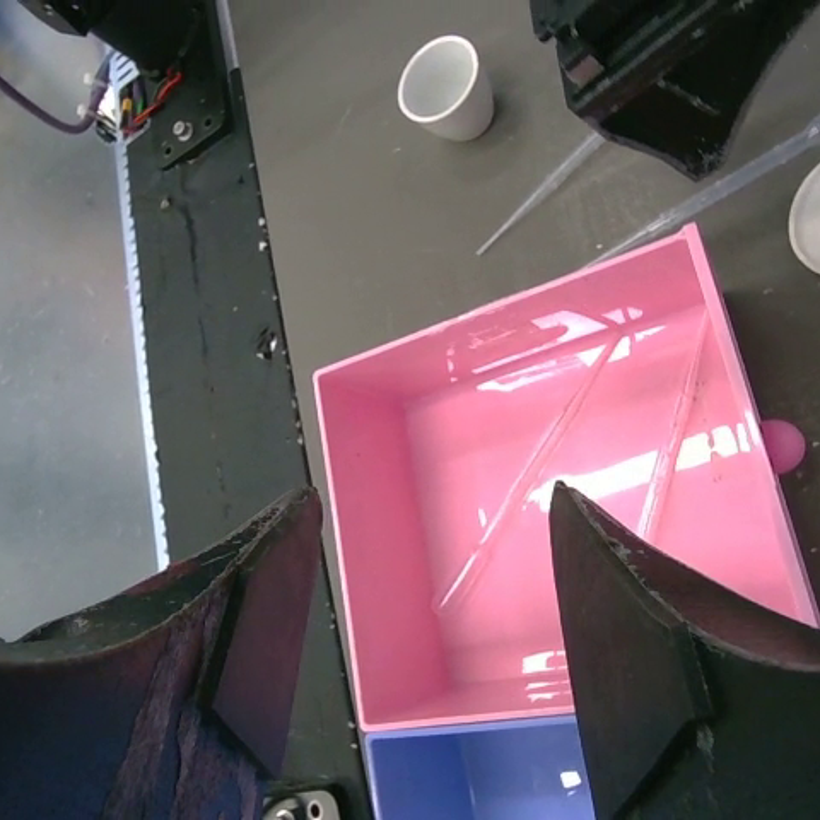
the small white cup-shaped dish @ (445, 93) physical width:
4.8 centimeters.
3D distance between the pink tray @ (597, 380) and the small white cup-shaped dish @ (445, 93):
17.5 centimeters.
